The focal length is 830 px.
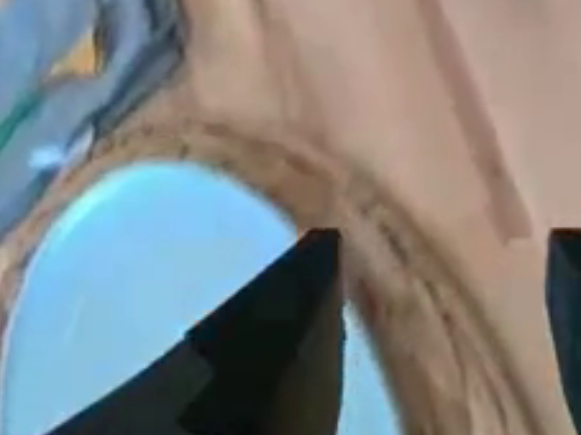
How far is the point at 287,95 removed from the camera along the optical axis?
339 millimetres

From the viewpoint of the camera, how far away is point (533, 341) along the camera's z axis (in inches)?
10.34

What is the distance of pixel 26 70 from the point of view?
0.477 metres

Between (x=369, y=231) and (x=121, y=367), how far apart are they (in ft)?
0.509

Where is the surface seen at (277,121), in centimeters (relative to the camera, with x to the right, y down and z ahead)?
(-0.4, -4.0, 34.4)

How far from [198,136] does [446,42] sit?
127mm

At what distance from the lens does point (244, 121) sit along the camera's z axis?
0.357 metres

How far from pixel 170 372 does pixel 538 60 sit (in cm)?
21.6

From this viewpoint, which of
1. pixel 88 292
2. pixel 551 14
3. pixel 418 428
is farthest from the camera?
pixel 88 292

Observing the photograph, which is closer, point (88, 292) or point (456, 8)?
point (456, 8)

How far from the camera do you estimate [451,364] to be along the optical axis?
0.279 m

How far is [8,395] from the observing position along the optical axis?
449 mm

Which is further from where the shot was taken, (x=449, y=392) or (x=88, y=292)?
(x=88, y=292)

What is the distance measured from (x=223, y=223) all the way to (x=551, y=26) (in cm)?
15.1

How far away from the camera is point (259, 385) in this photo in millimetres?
67

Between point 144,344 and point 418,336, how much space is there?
14.6 centimetres

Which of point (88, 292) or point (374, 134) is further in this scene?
point (88, 292)

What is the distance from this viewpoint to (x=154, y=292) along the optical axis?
379 millimetres

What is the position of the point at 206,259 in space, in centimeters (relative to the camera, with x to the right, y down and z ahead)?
(-3.4, 1.6, 35.2)

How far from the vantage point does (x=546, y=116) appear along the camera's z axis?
0.841 feet

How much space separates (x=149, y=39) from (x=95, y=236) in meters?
0.095

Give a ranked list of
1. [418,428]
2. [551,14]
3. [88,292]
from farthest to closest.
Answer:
1. [88,292]
2. [418,428]
3. [551,14]

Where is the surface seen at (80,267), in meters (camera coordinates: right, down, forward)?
(-0.098, 0.022, 0.410)
